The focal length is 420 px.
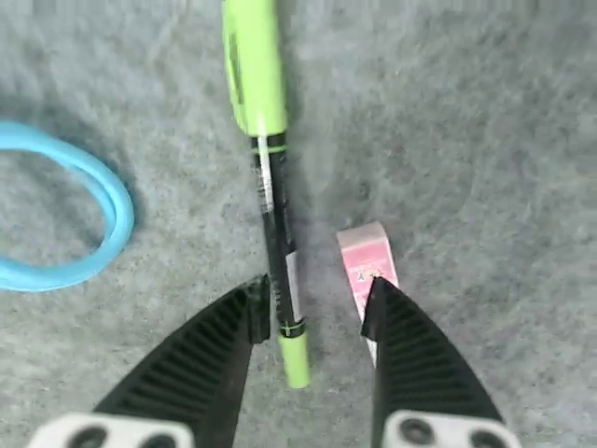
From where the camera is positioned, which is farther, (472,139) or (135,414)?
(472,139)

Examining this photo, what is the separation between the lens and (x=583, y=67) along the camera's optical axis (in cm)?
13.3

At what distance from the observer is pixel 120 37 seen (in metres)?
0.130

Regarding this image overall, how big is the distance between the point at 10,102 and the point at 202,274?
85 mm

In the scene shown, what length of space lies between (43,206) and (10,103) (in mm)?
36

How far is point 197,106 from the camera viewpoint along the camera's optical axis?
0.138m

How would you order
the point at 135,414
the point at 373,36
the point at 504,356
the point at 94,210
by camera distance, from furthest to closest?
the point at 504,356 > the point at 94,210 > the point at 373,36 > the point at 135,414

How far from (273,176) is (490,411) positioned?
8.8 cm

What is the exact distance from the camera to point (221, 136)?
14.2 cm

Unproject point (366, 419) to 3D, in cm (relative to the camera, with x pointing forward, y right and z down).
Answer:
(18.6, 2.5, 8.6)

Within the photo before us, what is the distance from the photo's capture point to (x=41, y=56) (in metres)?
0.132

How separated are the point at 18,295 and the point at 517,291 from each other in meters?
0.192

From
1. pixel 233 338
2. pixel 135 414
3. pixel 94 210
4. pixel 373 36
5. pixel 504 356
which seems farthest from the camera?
pixel 504 356

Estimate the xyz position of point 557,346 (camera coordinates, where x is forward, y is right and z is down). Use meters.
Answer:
(0.173, 0.102, 0.050)

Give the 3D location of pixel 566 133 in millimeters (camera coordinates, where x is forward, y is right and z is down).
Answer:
(141, 86, -31)

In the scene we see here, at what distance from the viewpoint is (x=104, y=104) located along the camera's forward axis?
0.138 meters

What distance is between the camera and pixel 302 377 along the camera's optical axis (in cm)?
16.7

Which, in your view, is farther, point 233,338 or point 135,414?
point 233,338

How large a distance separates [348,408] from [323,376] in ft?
0.068

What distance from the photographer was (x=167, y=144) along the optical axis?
0.467 feet

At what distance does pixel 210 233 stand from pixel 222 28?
0.226ft

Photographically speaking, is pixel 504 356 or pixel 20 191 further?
pixel 504 356

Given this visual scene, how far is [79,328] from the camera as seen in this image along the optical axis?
0.167m
